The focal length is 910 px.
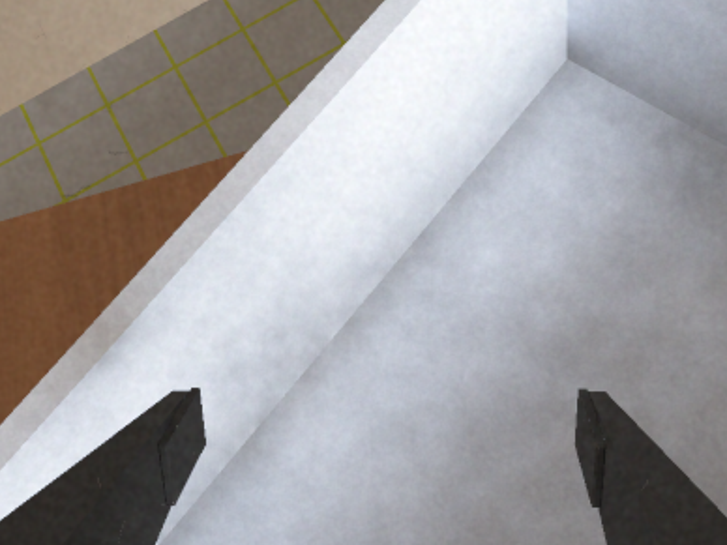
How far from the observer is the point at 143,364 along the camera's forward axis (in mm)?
191

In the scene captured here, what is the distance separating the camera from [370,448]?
0.788 ft

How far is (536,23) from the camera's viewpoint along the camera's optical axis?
247 millimetres

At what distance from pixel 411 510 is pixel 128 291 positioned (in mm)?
95

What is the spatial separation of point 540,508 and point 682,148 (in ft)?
0.36

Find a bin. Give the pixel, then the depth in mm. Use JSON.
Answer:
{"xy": [495, 255], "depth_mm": 255}

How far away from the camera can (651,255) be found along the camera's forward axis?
0.806 feet

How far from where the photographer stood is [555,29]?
10.18 inches

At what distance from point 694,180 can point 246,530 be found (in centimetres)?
15.6

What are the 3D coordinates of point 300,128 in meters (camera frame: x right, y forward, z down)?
(-0.013, 0.191, -0.029)

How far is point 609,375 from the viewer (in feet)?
0.77

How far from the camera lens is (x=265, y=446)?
0.25m

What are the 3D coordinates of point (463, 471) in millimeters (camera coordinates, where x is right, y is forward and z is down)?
(26, 232, 52)

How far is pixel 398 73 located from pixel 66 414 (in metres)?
0.10

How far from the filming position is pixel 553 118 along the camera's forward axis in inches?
10.61
